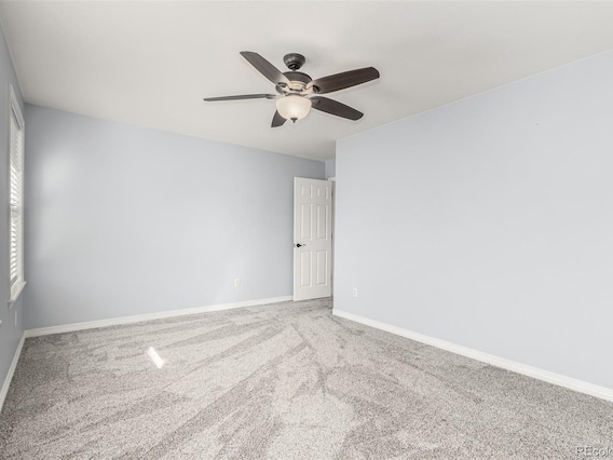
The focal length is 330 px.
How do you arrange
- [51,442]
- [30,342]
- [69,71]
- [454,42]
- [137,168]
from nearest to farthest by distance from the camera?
[51,442] < [454,42] < [69,71] < [30,342] < [137,168]

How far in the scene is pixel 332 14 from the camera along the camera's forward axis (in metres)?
1.95

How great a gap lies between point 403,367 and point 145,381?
2073 mm

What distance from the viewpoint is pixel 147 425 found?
1.92 meters

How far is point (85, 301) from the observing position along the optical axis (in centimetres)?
367

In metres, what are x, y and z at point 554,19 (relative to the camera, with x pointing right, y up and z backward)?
(1.50, 1.27, -2.02)

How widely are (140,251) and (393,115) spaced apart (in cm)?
340

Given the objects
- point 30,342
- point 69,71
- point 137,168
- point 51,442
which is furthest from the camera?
point 137,168

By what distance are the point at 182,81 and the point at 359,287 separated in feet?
9.82

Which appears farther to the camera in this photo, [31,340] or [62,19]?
[31,340]

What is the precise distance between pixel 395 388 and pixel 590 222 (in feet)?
6.10

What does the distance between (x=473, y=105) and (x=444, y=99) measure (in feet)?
0.87

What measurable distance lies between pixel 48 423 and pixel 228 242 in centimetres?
304

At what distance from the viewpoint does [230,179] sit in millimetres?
4783

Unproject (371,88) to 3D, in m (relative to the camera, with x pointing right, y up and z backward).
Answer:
(0.58, 1.26, -2.91)

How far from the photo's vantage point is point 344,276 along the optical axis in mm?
4390

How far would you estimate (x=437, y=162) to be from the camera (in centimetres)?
337

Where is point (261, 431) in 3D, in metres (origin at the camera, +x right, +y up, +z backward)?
(-0.26, -1.16, -1.88)

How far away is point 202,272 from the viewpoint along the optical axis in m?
4.53

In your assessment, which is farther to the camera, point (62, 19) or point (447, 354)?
point (447, 354)

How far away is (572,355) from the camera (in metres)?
2.48

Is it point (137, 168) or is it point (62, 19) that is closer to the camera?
point (62, 19)

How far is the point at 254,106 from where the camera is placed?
131 inches
